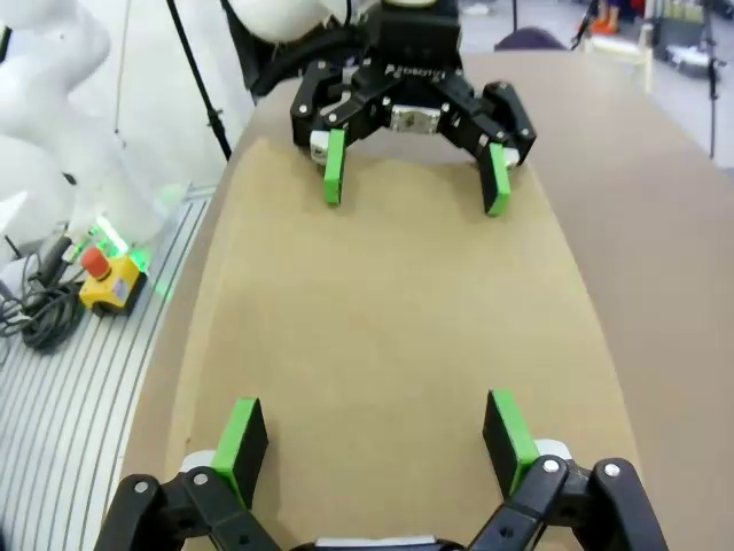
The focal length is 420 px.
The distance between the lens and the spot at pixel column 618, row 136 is 15.6 in.
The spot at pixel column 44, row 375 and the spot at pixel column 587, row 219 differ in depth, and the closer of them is the spot at pixel column 587, row 219.
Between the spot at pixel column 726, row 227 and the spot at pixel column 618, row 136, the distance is 6.7 in.
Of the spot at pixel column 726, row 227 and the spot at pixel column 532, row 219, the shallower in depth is the spot at pixel column 532, row 219.
